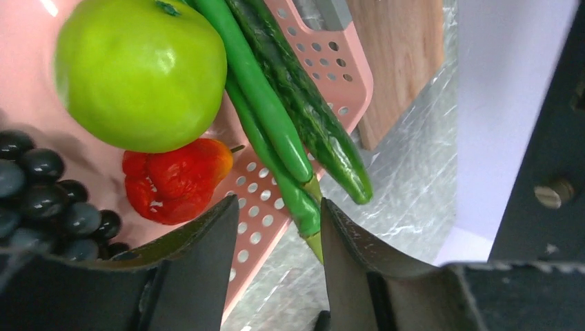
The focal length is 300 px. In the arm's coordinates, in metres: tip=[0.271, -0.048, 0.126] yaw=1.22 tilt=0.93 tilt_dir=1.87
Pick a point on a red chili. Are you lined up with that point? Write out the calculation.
Red chili: at (173, 178)
Spot straight below the gripper: (211, 169)
Error right in the picture ~ -0.027 m
Error up in the picture ~ 0.003 m
Picture right, in the arm's axes = (cos(yaw), sin(yaw)) = (cos(1.22), sin(1.22)) = (0.344, 0.939)
Picture up, in the arm's axes = (-sin(yaw), cos(yaw)) = (-0.939, 0.344)
Move = error right * picture right + error up * picture up = -0.027 * (0.344, 0.939) + 0.003 * (-0.939, 0.344) = (-0.012, -0.024) m
New position = tip + move = (0.271, -0.048) + (-0.012, -0.024) = (0.259, -0.072) m
Length of the move = sqrt((-0.012)**2 + (-0.024)**2) = 0.027 m
Lined up (within 0.02 m)? 0.027 >= 0.02, so no
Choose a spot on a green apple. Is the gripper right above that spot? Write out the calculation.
Green apple: at (141, 63)
Spot straight below the gripper: (211, 169)
Error right in the picture ~ -0.040 m
Error up in the picture ~ 0.065 m
Picture right, in the arm's axes = (cos(yaw), sin(yaw)) = (cos(1.22), sin(1.22)) = (0.344, 0.939)
Picture up, in the arm's axes = (-sin(yaw), cos(yaw)) = (-0.939, 0.344)
Move = error right * picture right + error up * picture up = -0.040 * (0.344, 0.939) + 0.065 * (-0.939, 0.344) = (-0.075, -0.015) m
New position = tip + move = (0.271, -0.048) + (-0.075, -0.015) = (0.196, -0.063) m
Length of the move = sqrt((-0.075)**2 + (-0.015)**2) = 0.076 m
Lined up (within 0.02 m)? 0.076 >= 0.02, so no
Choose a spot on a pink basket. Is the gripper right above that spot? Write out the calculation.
Pink basket: at (330, 52)
Spot straight below the gripper: (211, 169)
Error right in the picture ~ 0.093 m
Error up in the picture ~ 0.069 m
Picture right, in the arm's axes = (cos(yaw), sin(yaw)) = (cos(1.22), sin(1.22)) = (0.344, 0.939)
Picture up, in the arm's axes = (-sin(yaw), cos(yaw)) = (-0.939, 0.344)
Move = error right * picture right + error up * picture up = 0.093 * (0.344, 0.939) + 0.069 * (-0.939, 0.344) = (-0.033, 0.111) m
New position = tip + move = (0.271, -0.048) + (-0.033, 0.111) = (0.238, 0.063) m
Length of the move = sqrt((-0.033)**2 + 0.111**2) = 0.116 m
Lined up (within 0.02 m)? 0.116 >= 0.02, so no
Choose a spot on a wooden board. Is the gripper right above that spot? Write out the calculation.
Wooden board: at (399, 24)
Spot straight below the gripper: (211, 169)
Error right in the picture ~ 0.288 m
Error up in the picture ~ 0.101 m
Picture right, in the arm's axes = (cos(yaw), sin(yaw)) = (cos(1.22), sin(1.22)) = (0.344, 0.939)
Picture up, in the arm's axes = (-sin(yaw), cos(yaw)) = (-0.939, 0.344)
Move = error right * picture right + error up * picture up = 0.288 * (0.344, 0.939) + 0.101 * (-0.939, 0.344) = (0.004, 0.305) m
New position = tip + move = (0.271, -0.048) + (0.004, 0.305) = (0.275, 0.257) m
Length of the move = sqrt(0.004**2 + 0.305**2) = 0.305 m
Lined up (within 0.02 m)? 0.305 >= 0.02, so no
